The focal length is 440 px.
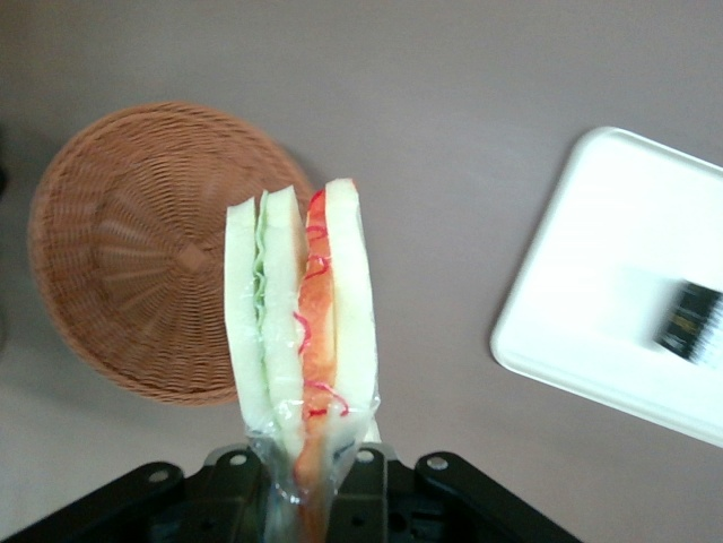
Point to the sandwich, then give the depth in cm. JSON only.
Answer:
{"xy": [302, 328], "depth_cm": 12.3}

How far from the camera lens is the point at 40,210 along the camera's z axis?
0.408 metres

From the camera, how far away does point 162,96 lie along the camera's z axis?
437mm

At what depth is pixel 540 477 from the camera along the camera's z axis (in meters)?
0.509

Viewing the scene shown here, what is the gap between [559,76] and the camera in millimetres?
418

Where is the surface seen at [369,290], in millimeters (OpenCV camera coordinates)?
(1, 4, 129)

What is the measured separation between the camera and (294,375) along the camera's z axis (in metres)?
0.121

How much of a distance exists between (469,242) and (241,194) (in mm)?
238

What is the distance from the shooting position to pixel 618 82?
41.7 cm

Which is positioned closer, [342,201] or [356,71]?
[342,201]

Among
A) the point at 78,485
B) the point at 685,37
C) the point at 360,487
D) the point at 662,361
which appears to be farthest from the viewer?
the point at 78,485

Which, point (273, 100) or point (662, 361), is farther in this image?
point (662, 361)

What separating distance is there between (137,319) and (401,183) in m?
0.319

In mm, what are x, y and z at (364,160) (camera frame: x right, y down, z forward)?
(-1, -118, 443)

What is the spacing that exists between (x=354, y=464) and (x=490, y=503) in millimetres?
35

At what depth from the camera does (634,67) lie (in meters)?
0.414

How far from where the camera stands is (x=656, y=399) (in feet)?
1.585

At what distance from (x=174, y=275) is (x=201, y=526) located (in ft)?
1.370

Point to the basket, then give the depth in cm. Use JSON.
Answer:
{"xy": [124, 259], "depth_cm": 46.0}

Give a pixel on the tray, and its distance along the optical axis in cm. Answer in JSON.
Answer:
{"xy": [589, 294], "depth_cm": 46.1}
